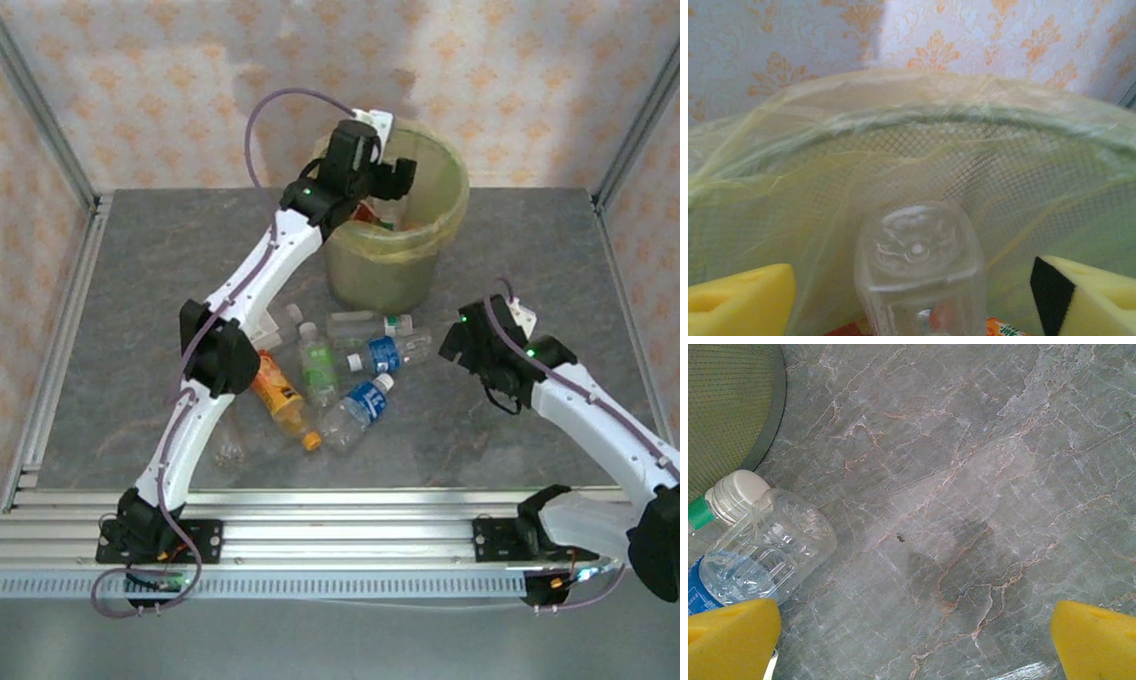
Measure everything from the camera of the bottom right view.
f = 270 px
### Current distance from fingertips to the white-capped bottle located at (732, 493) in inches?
6.9 in

